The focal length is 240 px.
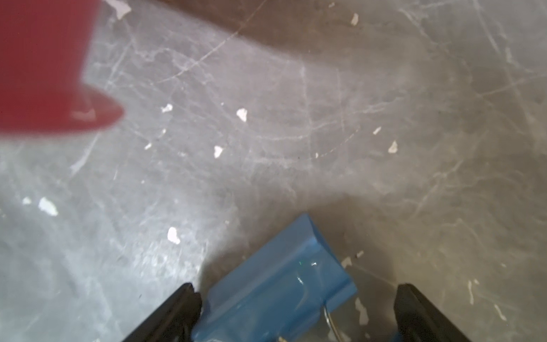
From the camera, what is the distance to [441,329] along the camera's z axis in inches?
2.65

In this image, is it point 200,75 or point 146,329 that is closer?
point 146,329

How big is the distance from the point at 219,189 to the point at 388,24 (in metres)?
0.096

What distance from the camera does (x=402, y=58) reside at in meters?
0.094

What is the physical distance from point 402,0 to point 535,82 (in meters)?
0.065

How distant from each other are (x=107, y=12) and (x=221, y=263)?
0.110 metres

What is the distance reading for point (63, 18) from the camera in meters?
0.105

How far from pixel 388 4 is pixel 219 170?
96 millimetres

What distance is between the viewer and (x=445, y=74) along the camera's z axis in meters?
0.093

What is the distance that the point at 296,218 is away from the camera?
3.96 inches

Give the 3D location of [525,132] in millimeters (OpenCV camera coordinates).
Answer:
(107, -15, 91)

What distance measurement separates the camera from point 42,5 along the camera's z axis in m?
0.105

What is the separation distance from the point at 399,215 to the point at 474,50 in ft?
0.235

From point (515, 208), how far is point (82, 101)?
0.189 meters

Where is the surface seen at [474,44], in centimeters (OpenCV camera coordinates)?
(8.4, -4.9, 9.1)

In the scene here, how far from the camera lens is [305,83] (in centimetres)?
9.8

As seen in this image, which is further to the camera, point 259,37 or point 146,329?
point 259,37

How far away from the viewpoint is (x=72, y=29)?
0.105 meters

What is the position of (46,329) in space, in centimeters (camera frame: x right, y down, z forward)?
(-9.7, 6.3, 11.4)

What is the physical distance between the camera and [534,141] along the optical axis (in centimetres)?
9.1
